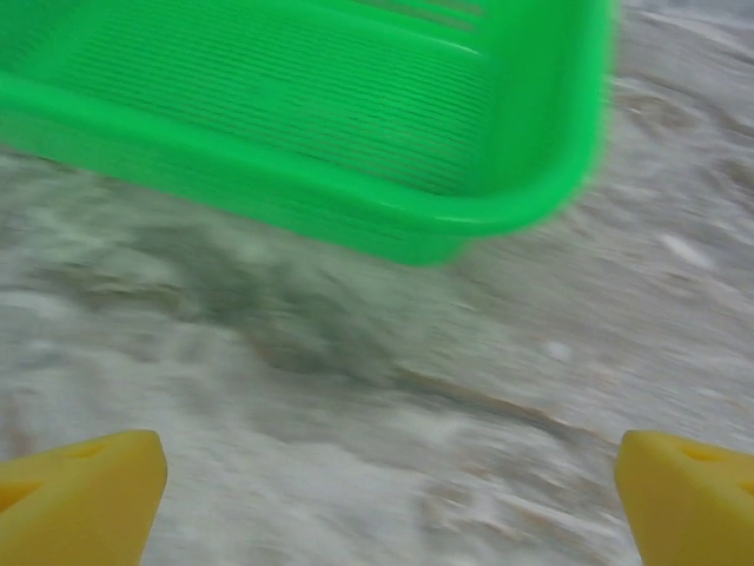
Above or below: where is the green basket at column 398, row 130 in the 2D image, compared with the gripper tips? In the 2D image, the green basket at column 398, row 130 is above the gripper tips.
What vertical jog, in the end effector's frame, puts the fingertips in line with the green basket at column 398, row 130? Move the gripper 3.1 cm up.
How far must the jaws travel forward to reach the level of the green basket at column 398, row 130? About 25.2 cm, forward only.
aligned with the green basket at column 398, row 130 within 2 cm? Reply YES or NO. NO
